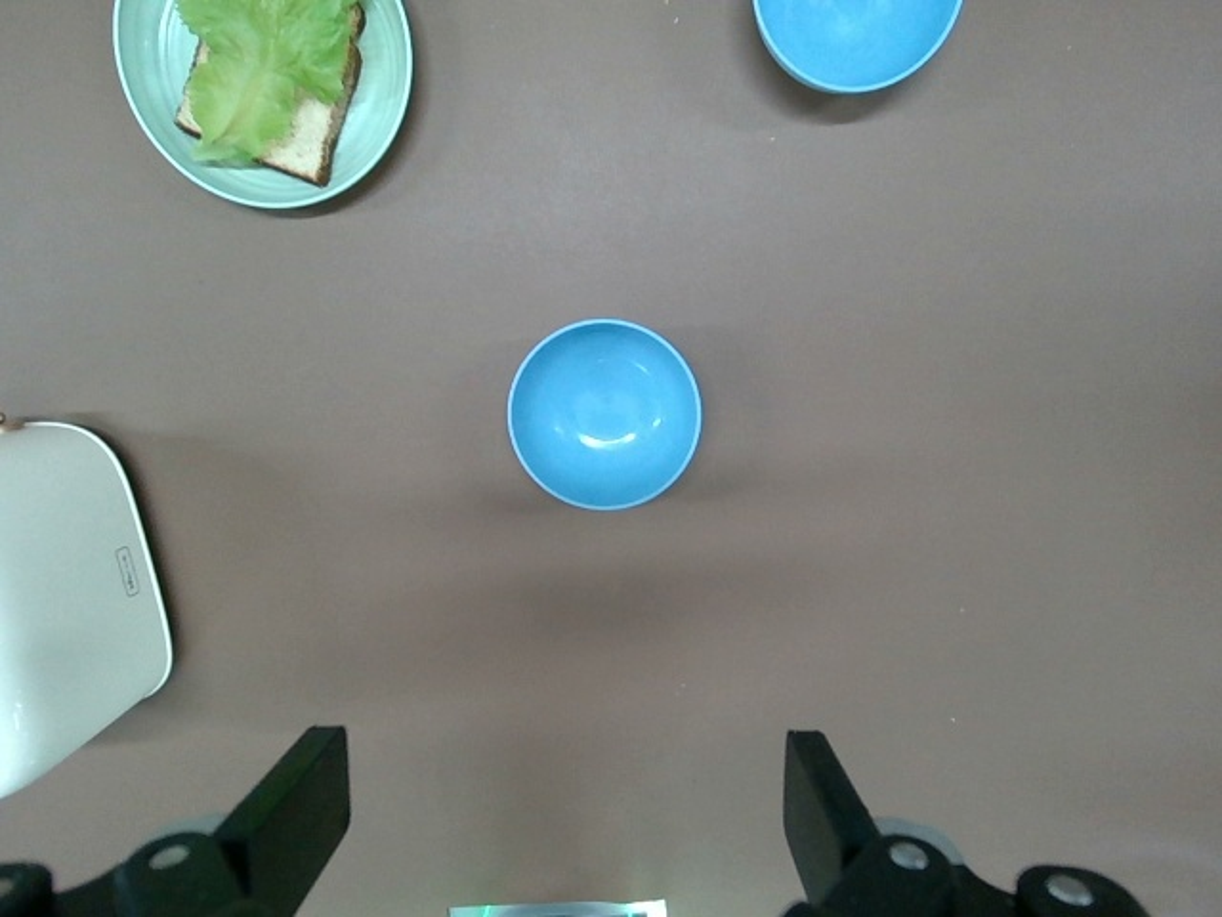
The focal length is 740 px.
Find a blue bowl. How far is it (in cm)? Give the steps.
Location: (604, 400)
Edge pixels: (508, 414), (701, 414)
Size in pixels = 701 - 508 = 193 px
Real size ≈ 13.5 cm
Depth = focal length × real size / size in pixels = 740 × 13.5 / 193 = 51.8 cm
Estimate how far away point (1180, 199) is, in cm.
53.0
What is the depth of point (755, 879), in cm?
65.1
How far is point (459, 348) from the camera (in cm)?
55.7
